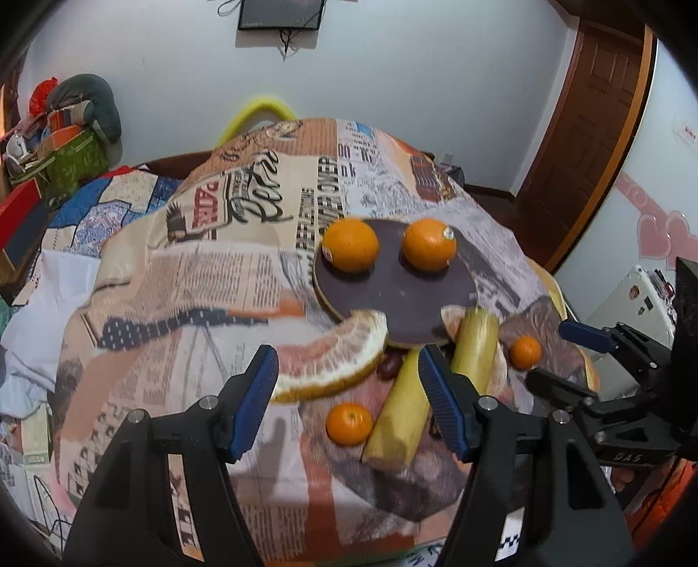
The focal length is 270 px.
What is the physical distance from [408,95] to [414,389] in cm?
166.0

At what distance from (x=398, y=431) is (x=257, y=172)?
0.462m

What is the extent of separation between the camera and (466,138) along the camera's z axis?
63.17 inches

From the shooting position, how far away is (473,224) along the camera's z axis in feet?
1.429

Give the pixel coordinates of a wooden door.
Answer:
(585, 144)

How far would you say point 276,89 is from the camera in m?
1.109

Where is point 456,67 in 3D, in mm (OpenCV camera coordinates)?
(662, -1329, 1168)

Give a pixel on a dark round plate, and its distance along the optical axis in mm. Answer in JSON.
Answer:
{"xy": [395, 292], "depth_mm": 298}

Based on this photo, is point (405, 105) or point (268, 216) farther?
point (405, 105)

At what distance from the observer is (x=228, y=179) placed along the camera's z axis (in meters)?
0.398

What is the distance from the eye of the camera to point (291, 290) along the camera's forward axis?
0.883 ft

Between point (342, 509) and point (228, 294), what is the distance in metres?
0.216

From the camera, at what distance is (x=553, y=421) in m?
0.056

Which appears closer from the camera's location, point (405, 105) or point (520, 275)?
point (520, 275)

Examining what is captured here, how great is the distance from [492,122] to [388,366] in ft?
6.803

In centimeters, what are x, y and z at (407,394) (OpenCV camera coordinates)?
(4.3, 8.4, 18.5)

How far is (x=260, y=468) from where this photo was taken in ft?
0.486

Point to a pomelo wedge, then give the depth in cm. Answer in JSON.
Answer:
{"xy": [332, 362], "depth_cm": 19.7}

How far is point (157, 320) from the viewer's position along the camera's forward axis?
223mm

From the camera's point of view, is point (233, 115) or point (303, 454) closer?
point (303, 454)

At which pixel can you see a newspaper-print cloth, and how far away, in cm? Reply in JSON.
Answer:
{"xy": [218, 279], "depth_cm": 25.5}
